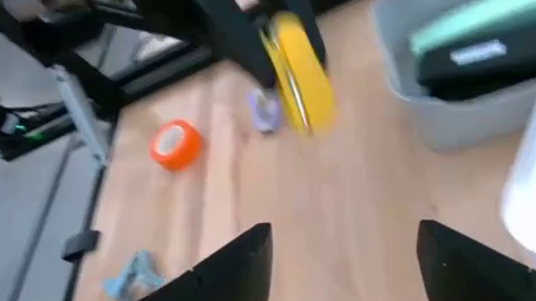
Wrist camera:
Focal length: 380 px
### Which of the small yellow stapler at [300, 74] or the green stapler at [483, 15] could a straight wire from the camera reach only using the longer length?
the green stapler

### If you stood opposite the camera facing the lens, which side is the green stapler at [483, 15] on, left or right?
left

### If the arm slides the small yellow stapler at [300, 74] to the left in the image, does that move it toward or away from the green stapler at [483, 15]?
away from

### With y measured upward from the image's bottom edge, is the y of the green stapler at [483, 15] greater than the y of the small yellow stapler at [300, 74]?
yes

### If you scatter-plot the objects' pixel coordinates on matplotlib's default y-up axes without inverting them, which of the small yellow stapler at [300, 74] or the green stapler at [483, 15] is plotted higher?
the small yellow stapler

